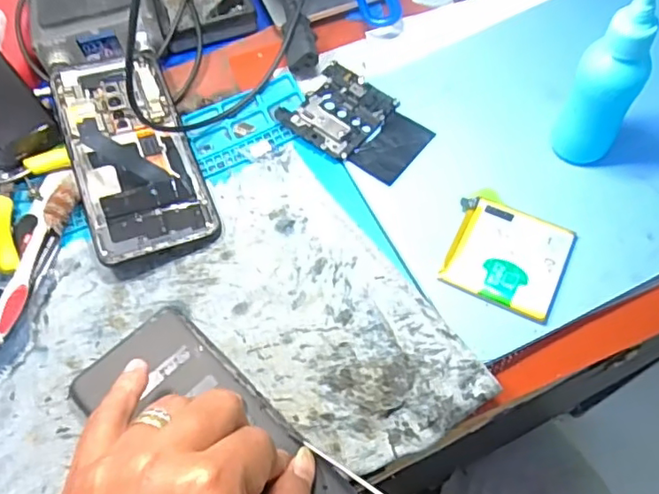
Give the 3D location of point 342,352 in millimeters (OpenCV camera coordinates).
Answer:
(7, 57, 306)

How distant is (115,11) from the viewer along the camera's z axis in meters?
0.409

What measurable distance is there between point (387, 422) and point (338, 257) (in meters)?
0.098

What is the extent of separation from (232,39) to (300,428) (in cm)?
29.7

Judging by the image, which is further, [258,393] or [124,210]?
[124,210]

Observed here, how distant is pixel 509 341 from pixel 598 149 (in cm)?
13.2

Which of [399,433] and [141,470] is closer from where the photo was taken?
[141,470]

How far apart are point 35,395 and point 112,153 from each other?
14.3 centimetres

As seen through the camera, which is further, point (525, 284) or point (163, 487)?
point (525, 284)

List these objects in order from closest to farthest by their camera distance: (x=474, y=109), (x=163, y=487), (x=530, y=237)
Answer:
(x=163, y=487), (x=530, y=237), (x=474, y=109)

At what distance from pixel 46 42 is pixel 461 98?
0.960 feet

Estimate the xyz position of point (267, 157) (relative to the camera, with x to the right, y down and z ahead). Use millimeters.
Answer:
(-41, -58, 372)

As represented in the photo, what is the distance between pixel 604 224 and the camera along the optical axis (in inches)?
13.20

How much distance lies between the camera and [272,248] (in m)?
0.346

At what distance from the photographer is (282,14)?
41.5 centimetres

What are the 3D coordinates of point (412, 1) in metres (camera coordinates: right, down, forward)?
(0.064, -0.189, 0.440)

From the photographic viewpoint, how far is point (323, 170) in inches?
14.34

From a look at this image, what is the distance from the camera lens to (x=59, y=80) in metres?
0.388

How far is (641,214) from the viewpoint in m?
0.338

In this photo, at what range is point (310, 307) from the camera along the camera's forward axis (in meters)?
0.325

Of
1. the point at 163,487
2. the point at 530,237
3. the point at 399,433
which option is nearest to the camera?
the point at 163,487

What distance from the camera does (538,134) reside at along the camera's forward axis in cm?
36.5

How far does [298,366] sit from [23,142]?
23.8 cm
